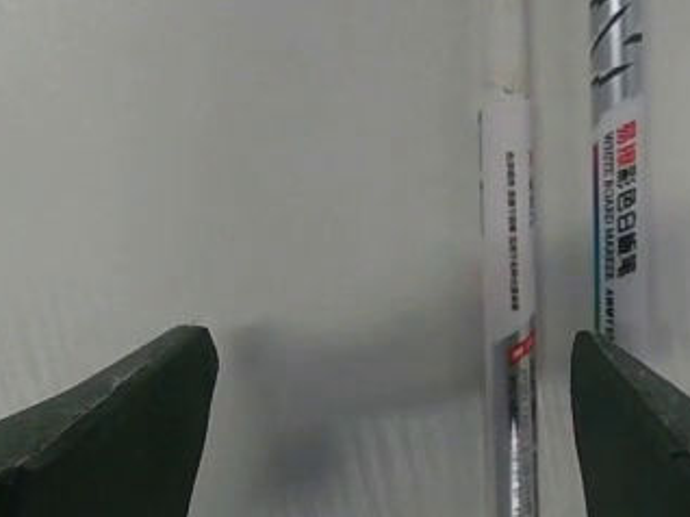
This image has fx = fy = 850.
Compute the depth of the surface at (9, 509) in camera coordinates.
around 0.082 meters
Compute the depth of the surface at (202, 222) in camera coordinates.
around 0.164 meters
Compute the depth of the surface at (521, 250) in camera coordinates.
around 0.165 meters
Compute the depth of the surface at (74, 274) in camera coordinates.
around 0.165 meters
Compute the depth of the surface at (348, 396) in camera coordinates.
around 0.173 meters
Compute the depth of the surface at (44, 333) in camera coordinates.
around 0.167 meters
